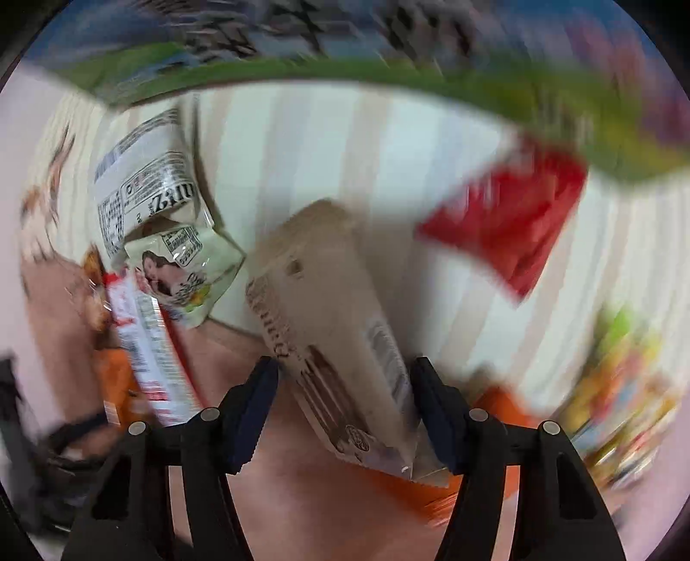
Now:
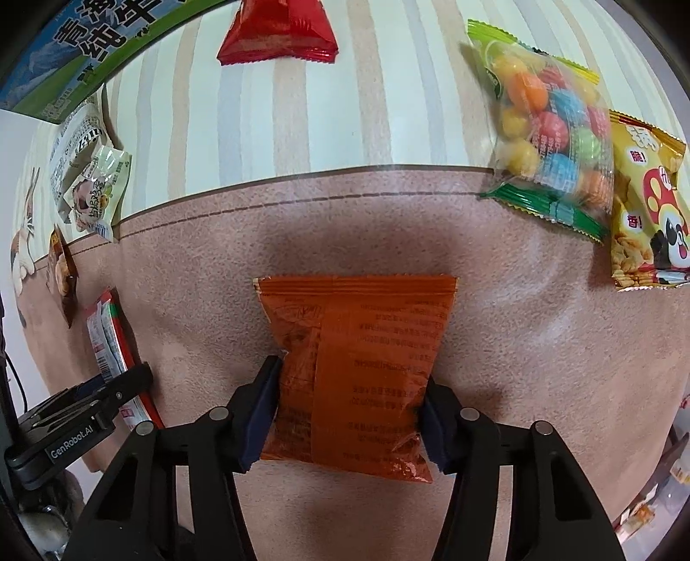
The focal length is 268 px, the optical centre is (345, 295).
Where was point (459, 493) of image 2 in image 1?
on the gripper
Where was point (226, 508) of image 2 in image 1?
on the gripper
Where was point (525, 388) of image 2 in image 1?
hidden
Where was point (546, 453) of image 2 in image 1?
on the gripper
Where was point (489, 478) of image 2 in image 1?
on the gripper
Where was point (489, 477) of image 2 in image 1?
on the gripper
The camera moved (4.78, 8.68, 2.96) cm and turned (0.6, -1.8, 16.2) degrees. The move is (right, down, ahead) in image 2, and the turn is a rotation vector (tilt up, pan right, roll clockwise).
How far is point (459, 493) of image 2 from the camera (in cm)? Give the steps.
Match in image 1: it moves with the camera, so can't triangulate
Depth by eye ≈ 4.5 cm
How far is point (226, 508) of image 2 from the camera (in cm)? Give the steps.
Match in image 1: it moves with the camera, so can't triangulate
Depth by eye ≈ 3.9 cm
